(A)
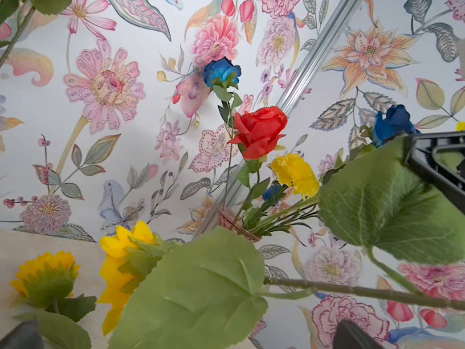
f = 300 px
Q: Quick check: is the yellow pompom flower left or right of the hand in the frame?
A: left
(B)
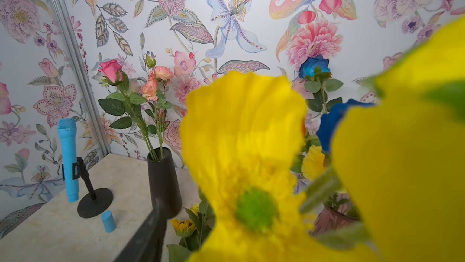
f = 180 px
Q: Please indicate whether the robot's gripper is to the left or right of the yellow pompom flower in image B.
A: left
